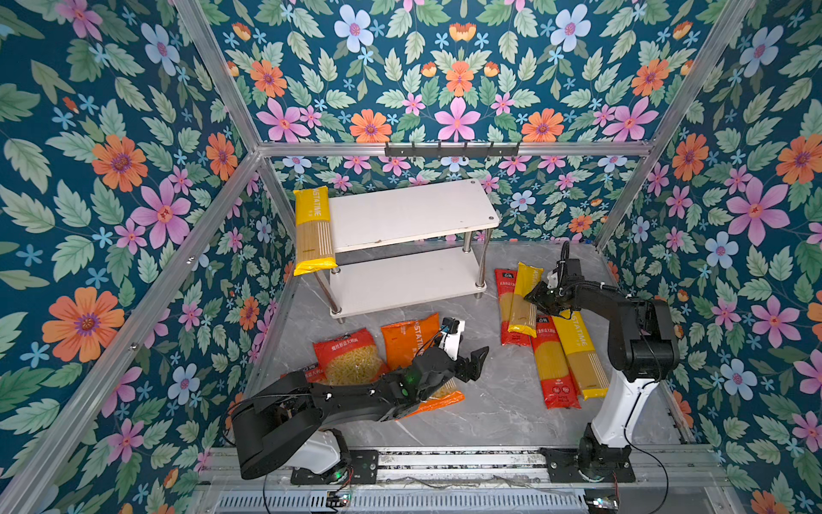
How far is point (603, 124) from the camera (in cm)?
90.8
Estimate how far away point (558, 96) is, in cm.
84.4
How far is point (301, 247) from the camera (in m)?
0.71
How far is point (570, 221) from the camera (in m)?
1.19
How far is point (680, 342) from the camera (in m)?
0.89
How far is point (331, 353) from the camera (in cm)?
88.5
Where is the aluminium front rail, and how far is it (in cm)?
(496, 465), 76.7 cm
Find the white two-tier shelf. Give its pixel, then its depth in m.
(428, 242), 1.267 m
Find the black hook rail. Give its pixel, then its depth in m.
(413, 151), 0.933 m
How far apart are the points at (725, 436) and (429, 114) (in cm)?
110.3
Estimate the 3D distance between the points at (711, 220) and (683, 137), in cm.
25.2
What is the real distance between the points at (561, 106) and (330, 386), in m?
0.90
